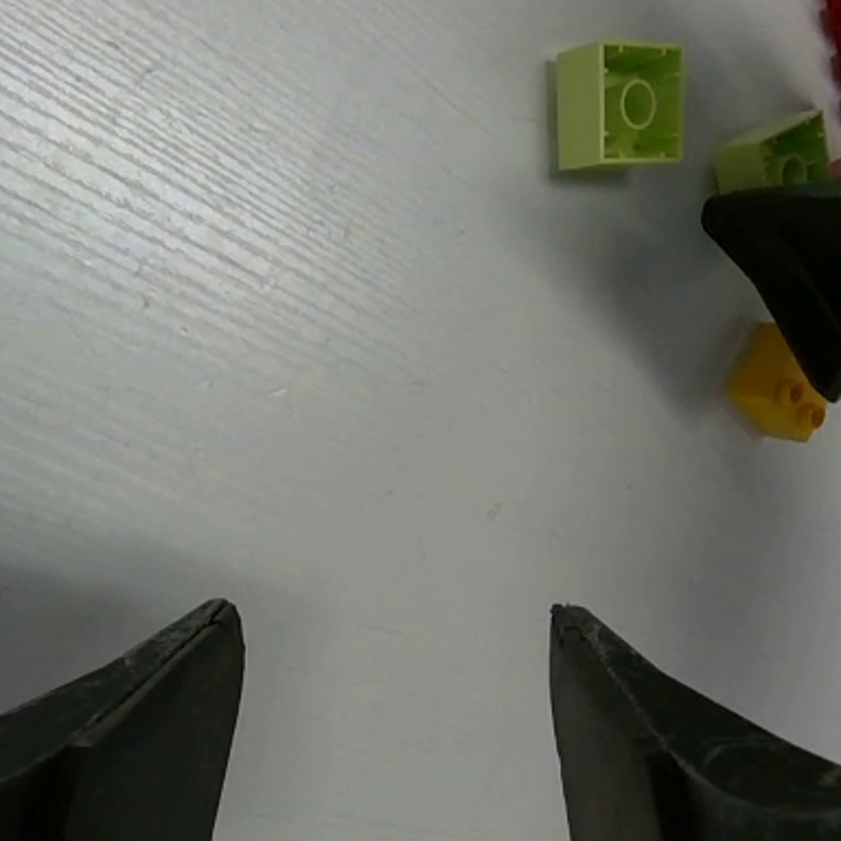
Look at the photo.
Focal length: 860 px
Suppose I flip the picture like a mirror. Where does the square light green lego seen at <618, 86> land relative to the yellow-green lego seen at <782, 152>: right or left?
right

Does nudging the square light green lego seen at <618, 86> on its right side, as the camera sees it, move it closer or farther, relative to the yellow-green lego seen at <782, 152>?
farther

